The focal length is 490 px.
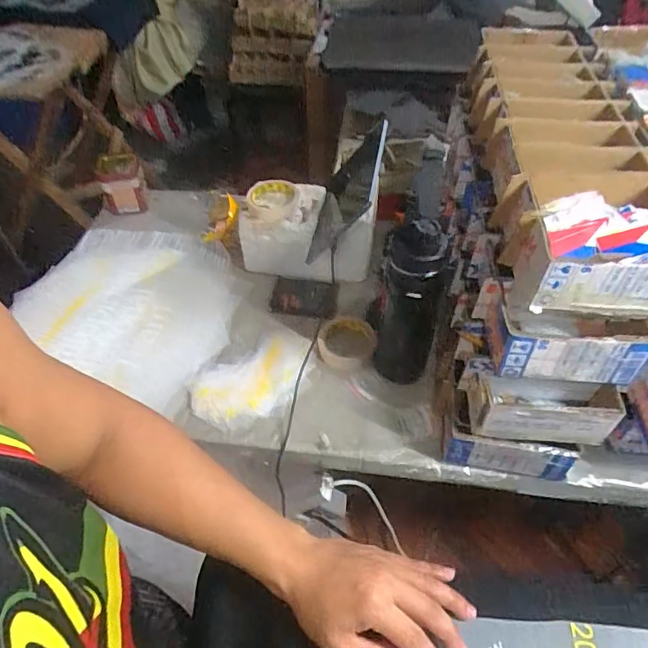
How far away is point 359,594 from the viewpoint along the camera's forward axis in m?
0.400

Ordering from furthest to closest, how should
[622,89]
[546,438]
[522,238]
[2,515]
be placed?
[622,89]
[546,438]
[522,238]
[2,515]

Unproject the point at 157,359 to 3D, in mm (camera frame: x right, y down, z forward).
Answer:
(-268, 57, 797)

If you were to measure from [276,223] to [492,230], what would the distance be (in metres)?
0.390

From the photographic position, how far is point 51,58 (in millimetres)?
1626

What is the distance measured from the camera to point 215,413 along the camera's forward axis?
73.4 centimetres

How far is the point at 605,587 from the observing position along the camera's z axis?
29.72 inches

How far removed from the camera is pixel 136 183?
1047 mm

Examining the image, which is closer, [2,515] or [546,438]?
[2,515]

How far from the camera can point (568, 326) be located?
61.9cm

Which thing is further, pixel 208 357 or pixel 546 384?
pixel 208 357

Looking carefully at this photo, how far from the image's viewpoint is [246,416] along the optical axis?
2.383ft

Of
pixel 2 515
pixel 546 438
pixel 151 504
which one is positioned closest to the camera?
pixel 2 515

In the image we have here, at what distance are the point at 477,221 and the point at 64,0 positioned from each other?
195.4cm

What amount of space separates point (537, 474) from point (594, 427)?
10.5 cm

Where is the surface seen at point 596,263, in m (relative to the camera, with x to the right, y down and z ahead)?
(0.261, -0.057, 0.472)

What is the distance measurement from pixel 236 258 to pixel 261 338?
0.232 m

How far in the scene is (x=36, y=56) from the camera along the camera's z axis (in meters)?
1.667

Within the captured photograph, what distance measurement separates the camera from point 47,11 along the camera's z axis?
184.3 centimetres

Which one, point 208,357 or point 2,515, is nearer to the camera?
point 2,515

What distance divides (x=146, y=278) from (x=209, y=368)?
0.271m

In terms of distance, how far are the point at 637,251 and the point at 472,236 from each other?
0.230 m

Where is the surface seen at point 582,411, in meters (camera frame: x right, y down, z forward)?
(0.288, 0.097, 0.550)
